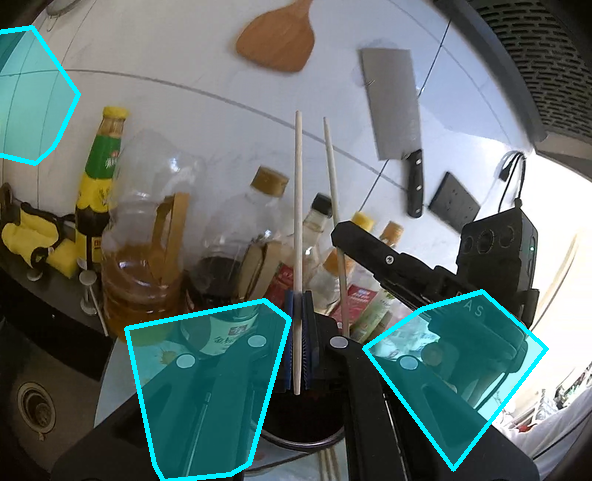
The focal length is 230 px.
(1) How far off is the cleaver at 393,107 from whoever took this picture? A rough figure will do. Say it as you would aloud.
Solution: twenty-eight centimetres
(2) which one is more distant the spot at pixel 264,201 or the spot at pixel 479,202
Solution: the spot at pixel 479,202
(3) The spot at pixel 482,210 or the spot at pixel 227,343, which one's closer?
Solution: the spot at pixel 227,343
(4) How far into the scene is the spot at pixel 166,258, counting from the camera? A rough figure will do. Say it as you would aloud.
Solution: twenty centimetres
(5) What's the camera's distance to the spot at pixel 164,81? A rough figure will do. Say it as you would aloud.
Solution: twenty-one centimetres
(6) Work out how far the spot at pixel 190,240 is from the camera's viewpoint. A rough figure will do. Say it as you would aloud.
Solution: thirty-two centimetres
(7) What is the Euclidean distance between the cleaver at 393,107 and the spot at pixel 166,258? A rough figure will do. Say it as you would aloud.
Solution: thirty-six centimetres
